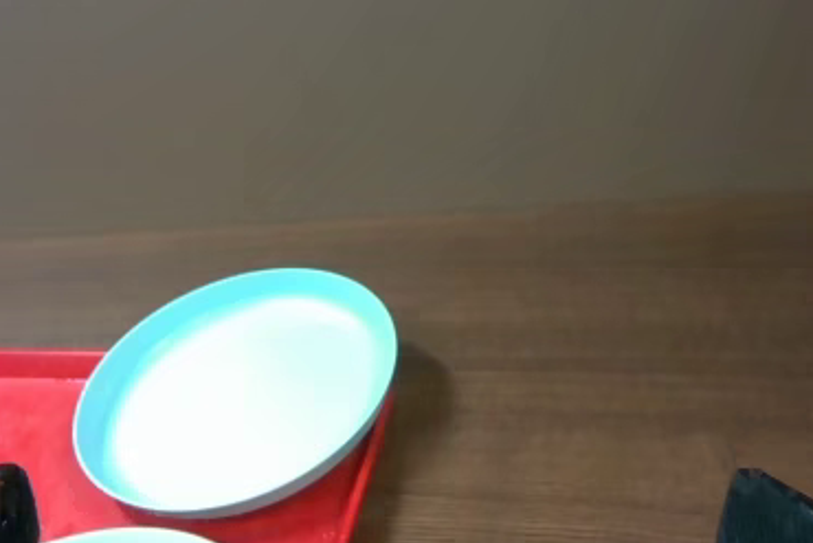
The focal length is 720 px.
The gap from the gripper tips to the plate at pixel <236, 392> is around 13 in.
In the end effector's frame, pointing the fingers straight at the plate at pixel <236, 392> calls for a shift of 3 in left and 7 in down.
